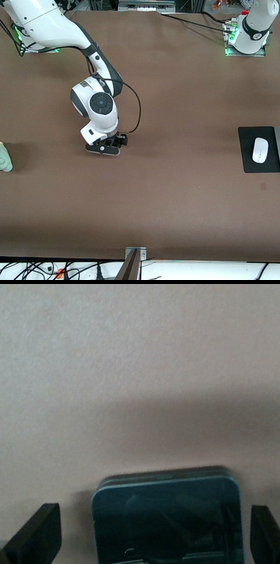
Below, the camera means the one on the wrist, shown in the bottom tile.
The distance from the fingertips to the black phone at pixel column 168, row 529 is 11 mm.
